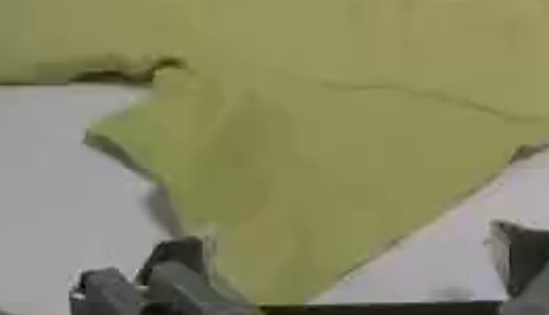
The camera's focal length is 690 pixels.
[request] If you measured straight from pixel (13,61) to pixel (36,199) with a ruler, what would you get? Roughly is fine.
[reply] 12 cm
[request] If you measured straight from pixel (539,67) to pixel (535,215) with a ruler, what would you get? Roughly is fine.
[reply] 12 cm
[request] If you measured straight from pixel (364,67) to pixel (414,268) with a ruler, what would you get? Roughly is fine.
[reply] 14 cm
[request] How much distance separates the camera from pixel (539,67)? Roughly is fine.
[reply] 36 cm
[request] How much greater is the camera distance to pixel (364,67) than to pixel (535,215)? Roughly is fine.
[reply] 9 cm
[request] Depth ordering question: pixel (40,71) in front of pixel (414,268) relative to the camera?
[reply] no
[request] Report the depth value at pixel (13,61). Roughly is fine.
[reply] 38 cm
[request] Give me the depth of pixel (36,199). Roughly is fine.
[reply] 29 cm
